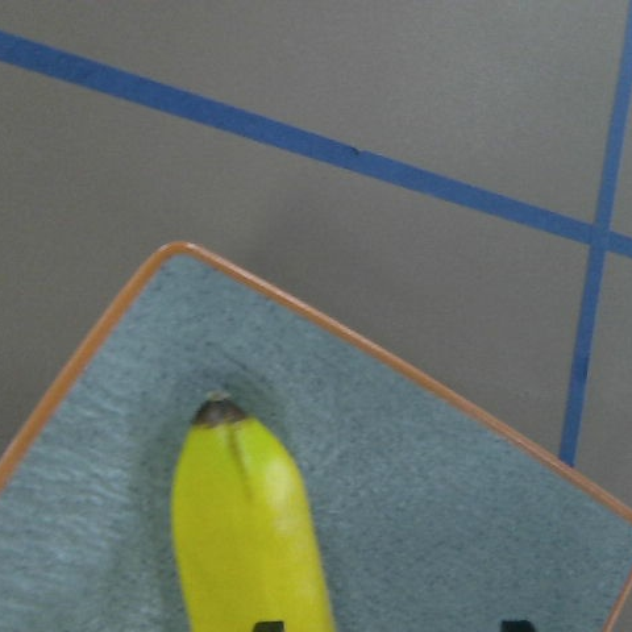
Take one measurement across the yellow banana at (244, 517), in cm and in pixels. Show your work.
Physical span ≈ 4.0 cm
Endpoints: (173, 531), (308, 506)
Span in pixels = √((308 - 173)² + (531 - 506)²) = 137 px
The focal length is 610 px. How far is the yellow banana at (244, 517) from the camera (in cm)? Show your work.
Depth = focal length · physical span / span in pixels = 610 · 4.0 / 137 = 17.8 cm
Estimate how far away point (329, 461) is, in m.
0.204
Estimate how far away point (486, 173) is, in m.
0.278
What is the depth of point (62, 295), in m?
0.213
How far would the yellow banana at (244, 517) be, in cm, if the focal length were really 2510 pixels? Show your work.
Depth = focal length · physical span / span in pixels = 2510 · 4.0 / 137 = 73.3 cm
